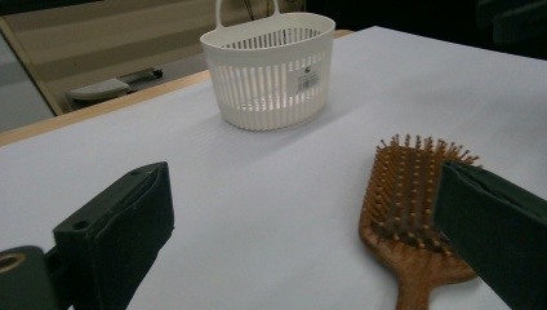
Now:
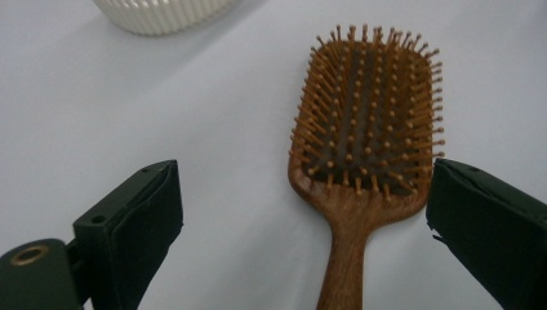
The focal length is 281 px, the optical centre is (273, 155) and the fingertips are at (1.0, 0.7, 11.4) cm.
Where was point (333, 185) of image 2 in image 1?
[397, 242]
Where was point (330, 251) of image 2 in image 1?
[396, 297]
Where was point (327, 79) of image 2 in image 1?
[390, 168]
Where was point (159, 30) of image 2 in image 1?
[259, 127]
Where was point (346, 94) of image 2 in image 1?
[407, 181]
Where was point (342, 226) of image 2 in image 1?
[408, 275]
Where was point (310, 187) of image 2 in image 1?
[377, 242]
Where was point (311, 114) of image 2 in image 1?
[378, 187]
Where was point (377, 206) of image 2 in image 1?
[437, 263]
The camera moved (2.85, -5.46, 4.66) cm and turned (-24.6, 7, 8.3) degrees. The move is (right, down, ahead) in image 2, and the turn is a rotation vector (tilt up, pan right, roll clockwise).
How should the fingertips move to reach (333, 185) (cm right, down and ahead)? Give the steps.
In image 1: (397, 242)
Lens distortion: small
With the camera's turn undone = (397, 242) rotated by (24.6, -7, -8.3) degrees = (357, 103)
Disparity in y = 103 - 185 = -82 px
Pixels from centre = 103 - 155 = -52 px
Depth = (focal length * move down - pixels from centre * move ahead) / disparity = (281 * (-5.46) - (-52) * 4.66) / (-82) = (-1534.26 - (-242.32)) / (-82) = -1291.94 / (-82) = 15.8 cm
Right of the camera = (x - centre x) * depth / focal length = (333 - 273) * 15.8 / 281 = 3.4 cm
Down from the camera = (y - centre y) * depth / focal length = (185 - 155) * 15.8 / 281 = 1.7 cm
From the fingertips = (right, down, depth) - fingertips = (3.4, 1.7, 15.8) - (1.0, 0.7, 11.4) = (2.4, 1.0, 4.4) cm
Is that point where the fingertips would close? no
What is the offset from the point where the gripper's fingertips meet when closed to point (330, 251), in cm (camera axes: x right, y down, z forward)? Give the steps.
In image 1: (396, 297)
Lens distortion: small
With the camera's turn undone = (396, 297) rotated by (24.6, -7, -8.3) degrees = (356, 149)
Disparity in y = 149 - 251 = -102 px
Pixels from centre = 149 - 155 = -6 px
Depth = (focal length * move down - pixels from centre * move ahead) / disparity = (281 * (-5.46) - (-6) * 4.66) / (-102) = (-1534.26 - (-27.96)) / (-102) = -1506.3 / (-102) = 14.8 cm
Right of the camera = (x - centre x) * depth / focal length = (330 - 273) * 14.8 / 281 = 3.0 cm
Down from the camera = (y - centre y) * depth / focal length = (251 - 155) * 14.8 / 281 = 5.1 cm
From the fingertips = (right, down, depth) - fingertips = (3.0, 5.1, 14.8) - (1.0, 0.7, 11.4) = (2.0, 4.4, 3.4) cm
Is that point where the fingertips would close? no
